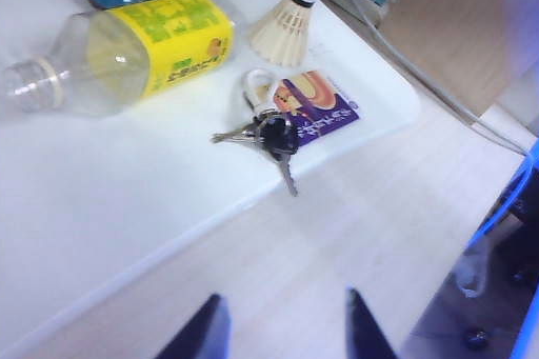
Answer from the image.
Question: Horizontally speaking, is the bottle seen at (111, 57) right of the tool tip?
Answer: no

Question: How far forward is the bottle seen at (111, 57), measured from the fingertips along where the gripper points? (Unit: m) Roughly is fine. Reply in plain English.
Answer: Only counting the approach direction, the bottle seen at (111, 57) is forward of the fingertip plane by 0.21 metres.

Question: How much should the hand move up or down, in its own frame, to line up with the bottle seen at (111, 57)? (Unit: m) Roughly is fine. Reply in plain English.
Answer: The gripper's vertical error to the bottle seen at (111, 57), expressed in its own frame, is 0.03 metres down.

